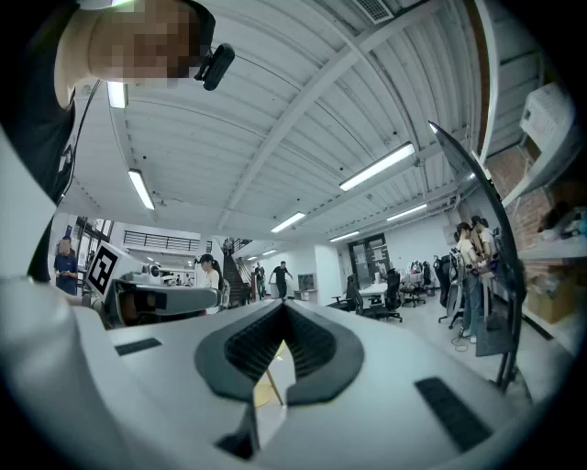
real distance pixel (373, 208) to pixel (222, 224): 4.25 m.
depth order pixel (373, 208) vs pixel (397, 264) - farther: Pixel (397, 264).
pixel (222, 224) camera depth: 3.47 m.
pixel (301, 167) depth value: 2.10 m.
pixel (369, 159) camera distance: 1.90 m.
camera-nearest of pixel (260, 249) and pixel (404, 167): Pixel (404, 167).
Euclidean distance pixel (397, 264) to pixel (369, 159): 4.27 m.
